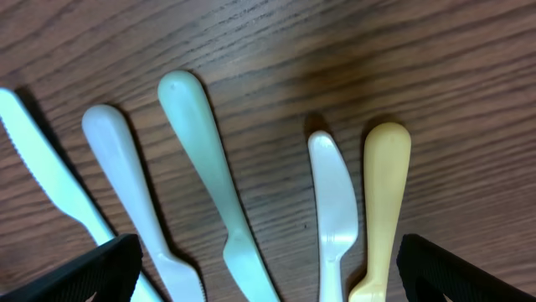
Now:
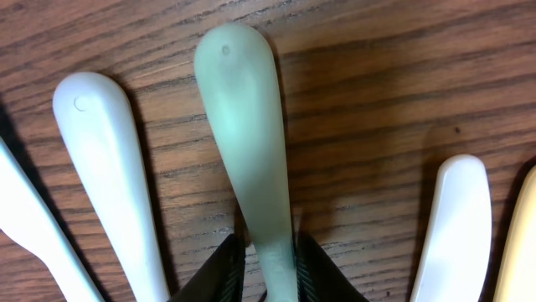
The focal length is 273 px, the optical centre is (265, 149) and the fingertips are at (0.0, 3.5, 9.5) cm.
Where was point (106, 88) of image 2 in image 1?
[111, 113]
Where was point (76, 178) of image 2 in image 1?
[99, 169]
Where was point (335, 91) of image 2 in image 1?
[243, 100]
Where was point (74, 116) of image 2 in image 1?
[95, 131]
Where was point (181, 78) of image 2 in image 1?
[154, 102]
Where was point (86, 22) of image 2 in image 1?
[95, 76]
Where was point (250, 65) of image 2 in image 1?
[189, 92]
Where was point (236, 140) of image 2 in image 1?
[189, 137]
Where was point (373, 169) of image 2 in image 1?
[276, 145]
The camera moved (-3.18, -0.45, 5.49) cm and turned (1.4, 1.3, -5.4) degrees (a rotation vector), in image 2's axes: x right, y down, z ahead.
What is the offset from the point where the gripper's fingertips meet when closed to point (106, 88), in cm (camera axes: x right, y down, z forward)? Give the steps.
Match in image 1: (111, 113)
Lens distortion: small
Without the rotation = (111, 113) rotated by (-1.4, -1.3, 5.4) degrees = (107, 105)
Parallax in y = 105 − 88 = 17 px
Pixels from centre = 105 − 149 = -44 px
Depth = (focal length × move down − pixels from centre × move ahead) / parallax = (273 × (-0.45) − (-44) × 5.49) / 17 = (-122.85 − (-241.56)) / 17 = 118.71 / 17 = 7.0 cm
Right of the camera = (x − centre x) × depth / focal length = (106 − 265) × 7.0 / 273 = -4.1 cm
Down from the camera = (y − centre y) × depth / focal length = (88 − 149) × 7.0 / 273 = -1.6 cm
From the fingertips = (right, down, depth) − fingertips = (-4.1, -1.6, 7.0) − (0.0, 3.5, 9.5) = (-4.1, -5.1, -2.5) cm
Would the fingertips close on that exact spot? no
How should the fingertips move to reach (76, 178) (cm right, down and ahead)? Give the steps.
Match in image 1: (99, 169)
Lens distortion: small, but the parallax is too slight for a reliable depth
Depth by eye ≈ 9.4 cm
Right of the camera = (x − centre x) × depth / focal length = (76 − 265) × 9.4 / 273 = -6.5 cm
Down from the camera = (y − centre y) × depth / focal length = (178 − 149) × 9.4 / 273 = 1.0 cm
From the fingertips = (right, down, depth) − fingertips = (-6.5, 1.0, 9.4) − (0.0, 3.5, 9.5) = (-6.5, -2.5, -0.1) cm
Would the fingertips close on that exact spot? no
